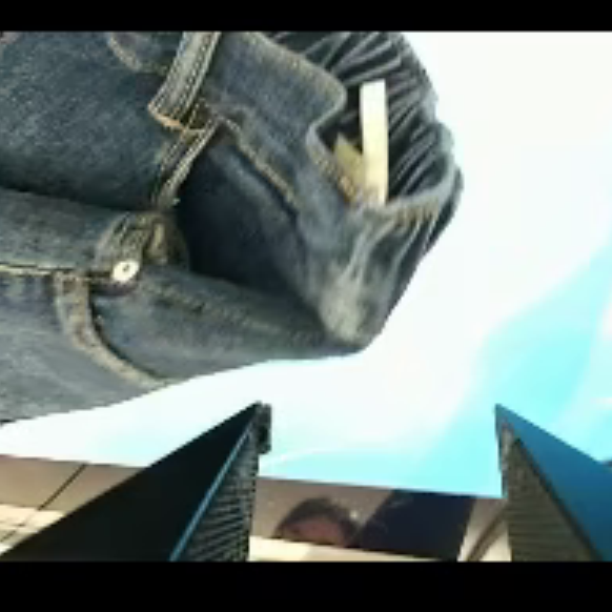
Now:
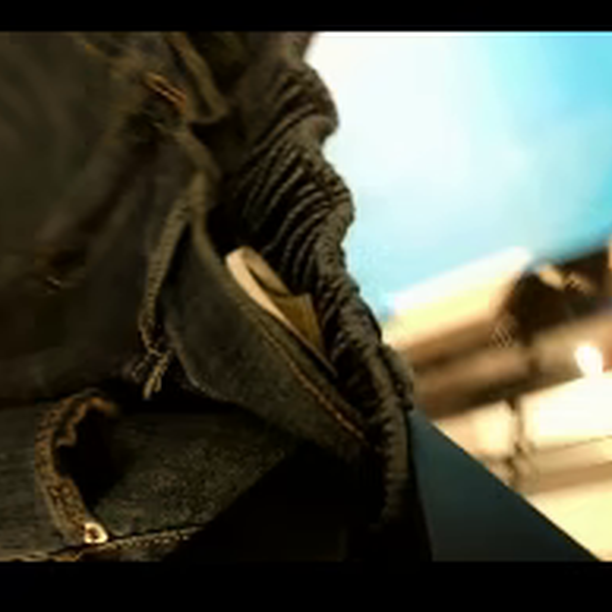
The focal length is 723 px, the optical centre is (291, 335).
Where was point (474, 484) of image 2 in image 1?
on the gripper
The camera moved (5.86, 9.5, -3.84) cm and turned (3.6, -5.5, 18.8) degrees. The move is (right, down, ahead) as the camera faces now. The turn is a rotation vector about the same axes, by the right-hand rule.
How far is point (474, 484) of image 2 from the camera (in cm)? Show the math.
In image 1: it moves with the camera, so can't triangulate
Depth by eye ≈ 12.1 cm
